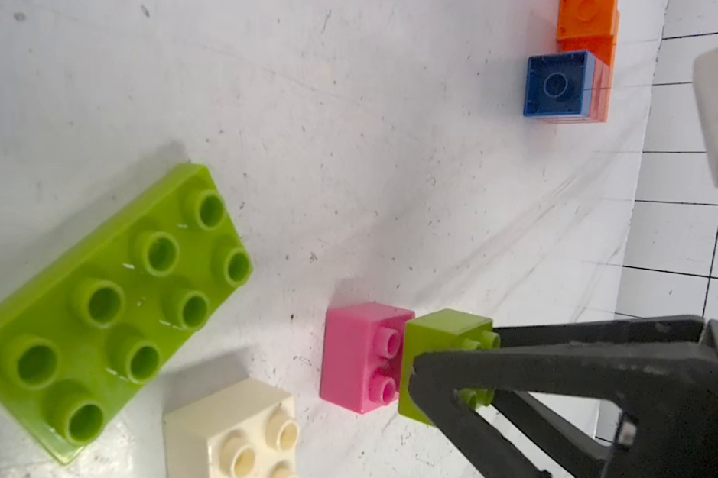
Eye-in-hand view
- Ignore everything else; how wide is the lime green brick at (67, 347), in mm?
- From the image, the width of the lime green brick at (67, 347) is estimated at 30 mm.
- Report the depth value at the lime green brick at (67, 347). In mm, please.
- The range from the camera to the lime green brick at (67, 347) is 103 mm.
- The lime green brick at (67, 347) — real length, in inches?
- End to end, the lime green brick at (67, 347) spans about 2.4 in.
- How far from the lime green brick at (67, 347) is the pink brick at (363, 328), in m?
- A straight line from the pink brick at (363, 328) to the lime green brick at (67, 347) would be 0.101 m long.
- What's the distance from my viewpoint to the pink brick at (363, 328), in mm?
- The camera sees the pink brick at (363, 328) at a depth of 179 mm.
